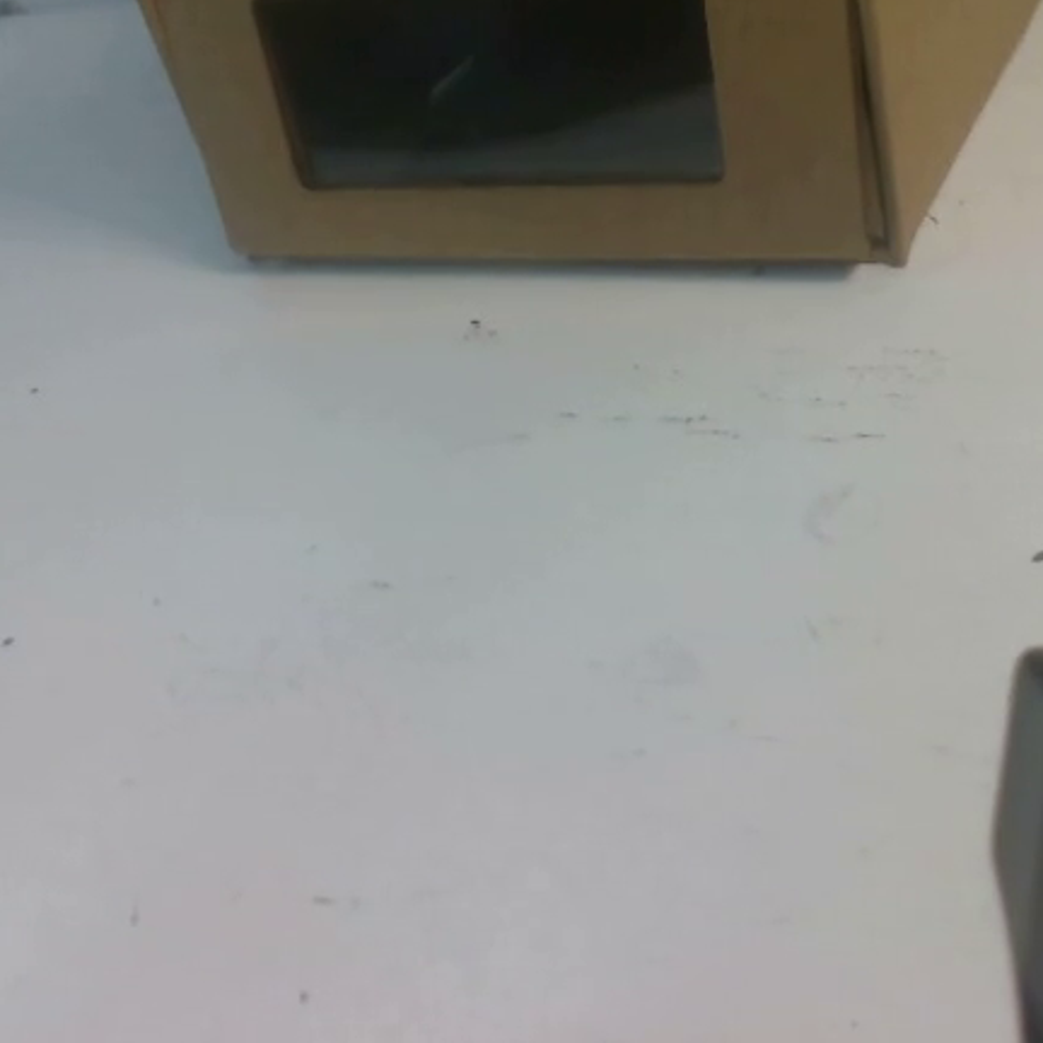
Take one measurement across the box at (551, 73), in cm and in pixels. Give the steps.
Real size: about 31.2 cm
Opposite edges: (170, 73), (998, 73)
Size in the image = 998 - 170 = 828 px
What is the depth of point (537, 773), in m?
0.343
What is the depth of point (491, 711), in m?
0.365
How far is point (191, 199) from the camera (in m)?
0.699
